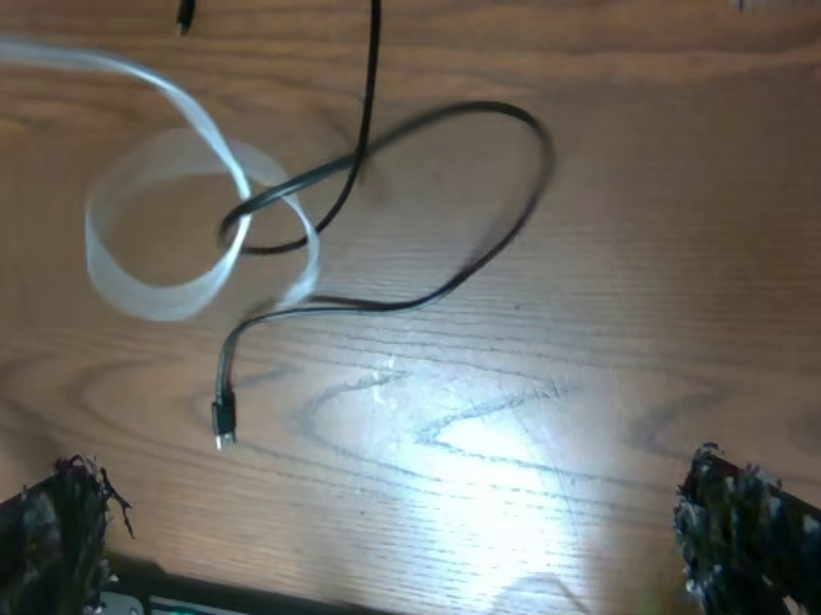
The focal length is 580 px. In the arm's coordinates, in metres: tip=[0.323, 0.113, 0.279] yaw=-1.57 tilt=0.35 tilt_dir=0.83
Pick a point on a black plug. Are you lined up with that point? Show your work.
Black plug: at (227, 398)
Where the gripper would land: (497, 274)
Gap right in the image: about -0.199 m
Gap up in the image: about -0.105 m
Image right, in the arm's axes = (cos(yaw), sin(yaw)) = (cos(-1.57), sin(-1.57)) = (0.001, -1.000)
Image up, in the arm's axes = (-sin(yaw), cos(yaw)) = (1.000, 0.001)
Move = gap right * image right + gap up * image up = -0.199 * (0.001, -1.000) + (-0.105) * (1.000, 0.001) = (-0.105, 0.199) m
New position = tip + move = (0.323, 0.113) + (-0.105, 0.199) = (0.218, 0.312) m
Distance to move = sqrt((-0.105)^2 + 0.199^2) = 0.225 m
Lined up (within 0.02 m)? 0.225 >= 0.02, so no
